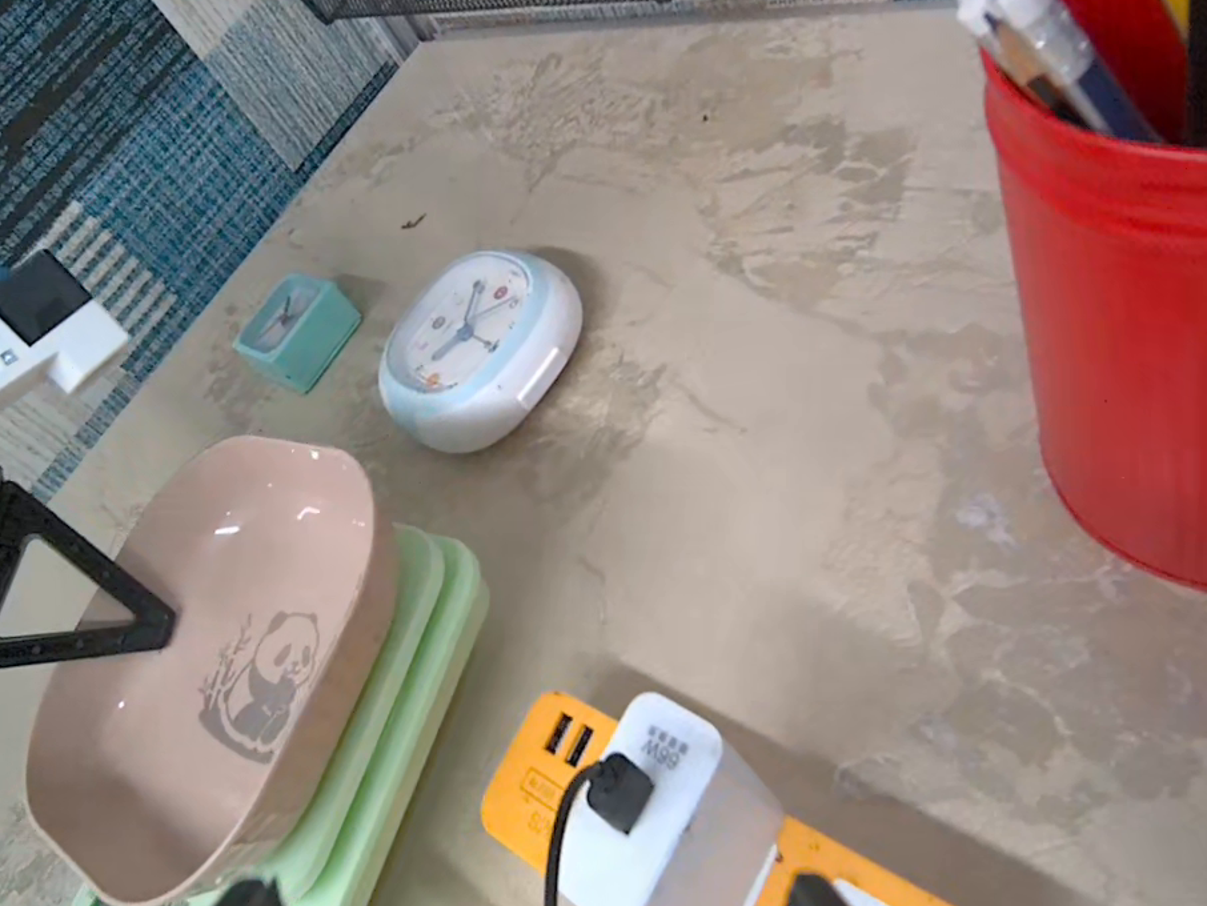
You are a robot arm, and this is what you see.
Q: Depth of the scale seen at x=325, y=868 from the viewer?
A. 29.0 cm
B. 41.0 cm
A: A
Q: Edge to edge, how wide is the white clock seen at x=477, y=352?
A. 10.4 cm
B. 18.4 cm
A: A
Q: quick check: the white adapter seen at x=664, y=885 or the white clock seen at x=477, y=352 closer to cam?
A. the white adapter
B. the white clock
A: A
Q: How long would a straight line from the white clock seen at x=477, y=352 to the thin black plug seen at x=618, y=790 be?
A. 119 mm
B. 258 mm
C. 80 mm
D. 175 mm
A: B
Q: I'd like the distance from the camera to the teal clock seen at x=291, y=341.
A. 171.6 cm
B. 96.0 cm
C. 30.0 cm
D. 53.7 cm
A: D
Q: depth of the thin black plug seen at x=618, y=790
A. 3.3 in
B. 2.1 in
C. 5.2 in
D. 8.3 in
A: D
